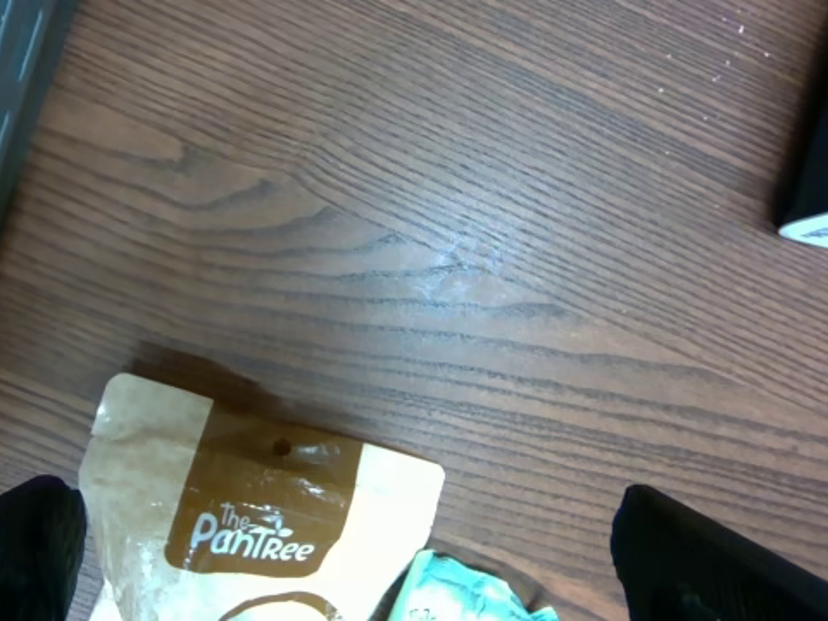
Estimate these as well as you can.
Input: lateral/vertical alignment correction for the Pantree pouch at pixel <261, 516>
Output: Adjust 3.2cm left and 10.3cm down.
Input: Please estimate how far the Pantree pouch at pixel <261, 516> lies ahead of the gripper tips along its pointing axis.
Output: 9.7cm in the pointing direction.
